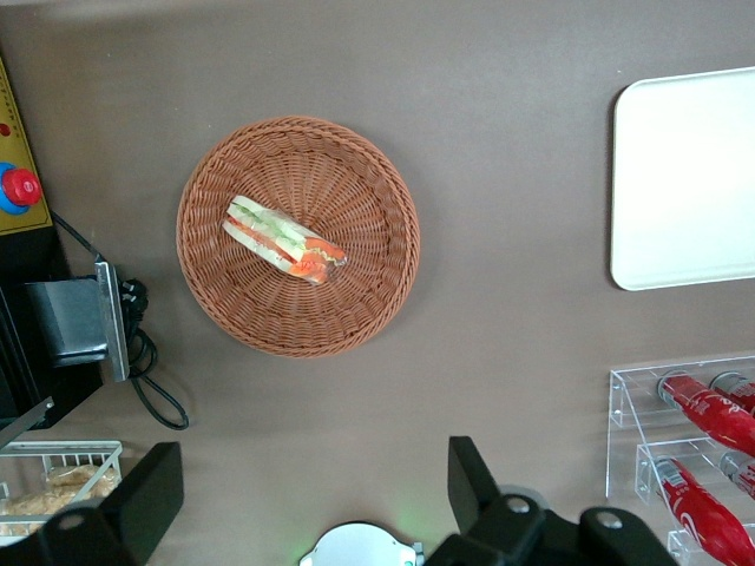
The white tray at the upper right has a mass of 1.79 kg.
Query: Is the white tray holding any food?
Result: No, it looks empty.
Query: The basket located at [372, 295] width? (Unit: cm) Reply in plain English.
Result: Roughly 29.4 cm.
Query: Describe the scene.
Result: A grey surface holds a round wicker basket with a wrapped sandwich in it, and a white tray sits at the upper right. Red bottles lie in a clear rack at the lower right, and a white wire basket with packaged items is at the lower left. Dark gripper parts show along the bottom edge, and a yellow panel with a red button is at the left.
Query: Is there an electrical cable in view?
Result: Yes, a black cable lies on the surface at the left.
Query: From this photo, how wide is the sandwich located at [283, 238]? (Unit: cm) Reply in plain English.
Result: Approximately 5.3 cm.
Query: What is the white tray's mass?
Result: The white tray's mass is 1.79 kg.
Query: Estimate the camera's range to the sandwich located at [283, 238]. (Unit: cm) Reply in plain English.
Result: Maybe 50.0 cm.
